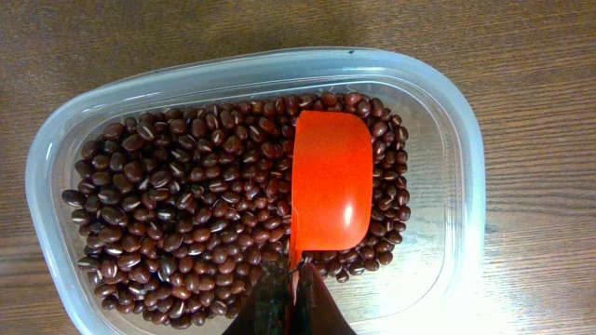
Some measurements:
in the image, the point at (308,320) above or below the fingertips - Below.
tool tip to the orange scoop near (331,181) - 4cm.
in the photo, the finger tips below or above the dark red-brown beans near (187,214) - Below.
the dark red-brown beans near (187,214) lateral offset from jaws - 4cm to the left.
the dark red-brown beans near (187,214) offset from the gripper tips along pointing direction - 3cm.
